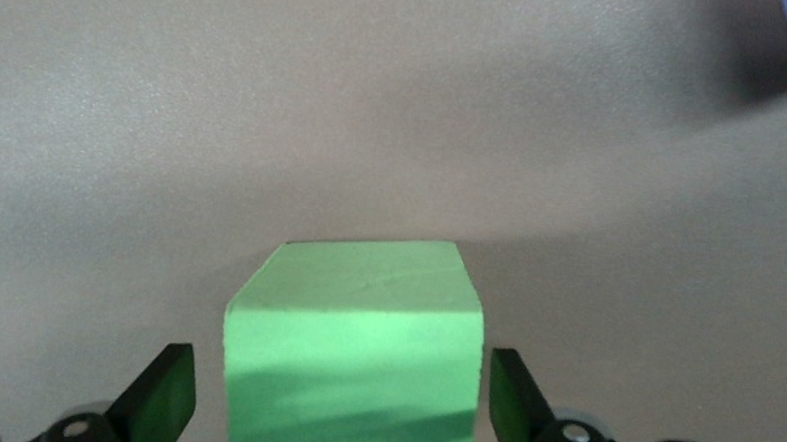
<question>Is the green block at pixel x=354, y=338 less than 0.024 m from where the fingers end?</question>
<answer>No</answer>
